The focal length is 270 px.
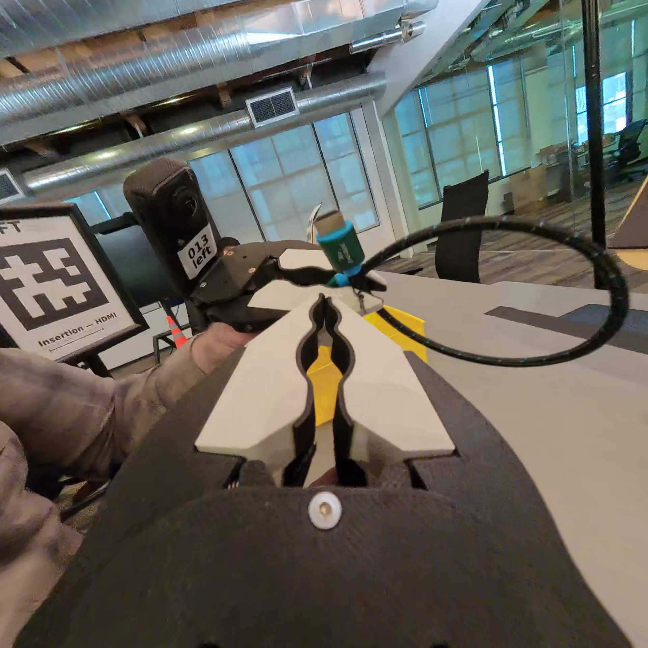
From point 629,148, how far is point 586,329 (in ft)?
19.850

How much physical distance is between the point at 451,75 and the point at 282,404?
22.065 feet

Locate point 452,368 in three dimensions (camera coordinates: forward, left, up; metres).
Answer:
(0.479, -0.225, -0.078)

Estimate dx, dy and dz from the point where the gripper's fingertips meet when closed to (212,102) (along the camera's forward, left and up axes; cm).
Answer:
(377.1, 161.0, 318.8)

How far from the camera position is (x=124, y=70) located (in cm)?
235.4

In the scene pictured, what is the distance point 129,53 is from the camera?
2.318 meters

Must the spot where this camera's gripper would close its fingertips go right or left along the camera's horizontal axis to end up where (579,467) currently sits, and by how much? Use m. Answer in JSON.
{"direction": "right", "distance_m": 0.248}

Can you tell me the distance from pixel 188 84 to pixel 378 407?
374.3 centimetres

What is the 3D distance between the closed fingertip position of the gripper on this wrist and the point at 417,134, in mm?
6136

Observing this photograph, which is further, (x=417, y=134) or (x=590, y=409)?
(x=417, y=134)

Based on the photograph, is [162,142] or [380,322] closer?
[380,322]

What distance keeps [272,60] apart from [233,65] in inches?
16.80

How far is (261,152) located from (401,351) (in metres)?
5.554

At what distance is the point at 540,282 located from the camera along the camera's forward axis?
227.8cm

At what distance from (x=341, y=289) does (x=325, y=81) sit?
5.435m

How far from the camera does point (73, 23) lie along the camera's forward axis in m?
1.839

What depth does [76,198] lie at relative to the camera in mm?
4000

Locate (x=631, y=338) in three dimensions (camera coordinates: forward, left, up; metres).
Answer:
(0.397, -0.450, -0.020)

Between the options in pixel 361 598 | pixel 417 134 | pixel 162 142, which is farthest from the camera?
pixel 417 134

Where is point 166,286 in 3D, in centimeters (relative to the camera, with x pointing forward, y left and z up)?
(342.9, 198.2, 47.9)

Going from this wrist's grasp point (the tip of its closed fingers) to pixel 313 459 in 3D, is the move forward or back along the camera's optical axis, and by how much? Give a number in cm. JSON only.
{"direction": "forward", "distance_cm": 23.7}

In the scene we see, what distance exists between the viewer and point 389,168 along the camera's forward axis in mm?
4721

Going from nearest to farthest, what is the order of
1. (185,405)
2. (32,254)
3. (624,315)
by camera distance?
1. (185,405)
2. (624,315)
3. (32,254)

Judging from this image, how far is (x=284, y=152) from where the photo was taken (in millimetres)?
4747

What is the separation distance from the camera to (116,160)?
3.600 metres

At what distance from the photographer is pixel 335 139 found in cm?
487.6
